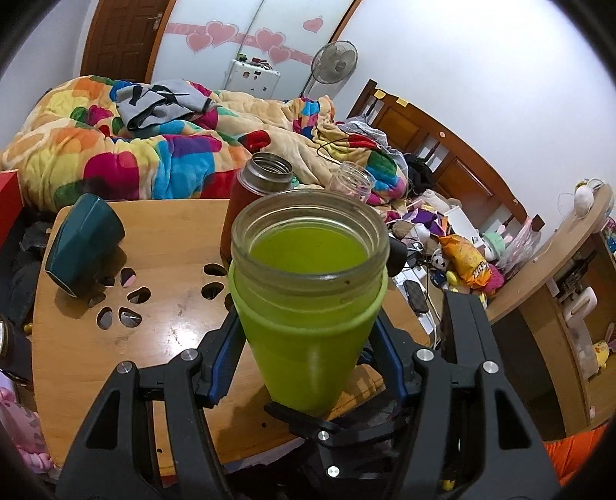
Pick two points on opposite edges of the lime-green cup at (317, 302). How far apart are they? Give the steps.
True span ≈ 5.2 cm
Edge pixels: (232, 297), (380, 307)
Apparent span = √((380 - 232)² + (307 - 297)²) = 148 px
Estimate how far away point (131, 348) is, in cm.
15.6
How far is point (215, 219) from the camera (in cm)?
31.6
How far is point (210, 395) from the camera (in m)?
0.062
